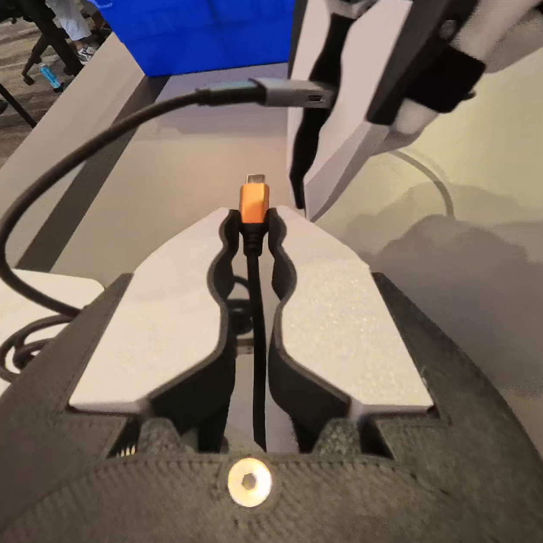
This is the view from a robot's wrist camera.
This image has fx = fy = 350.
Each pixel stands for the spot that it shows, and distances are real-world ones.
The distance of pixel (451, 209) from pixel (405, 33) is about 14.4 centimetres.
Of pixel (405, 33) and pixel (451, 209), the one sitting further away is pixel (451, 209).
Between pixel (424, 294) and pixel (56, 247), the one lying at greater depth is pixel (56, 247).
Looking through the camera, pixel (310, 437) is about 18.8 centimetres away.
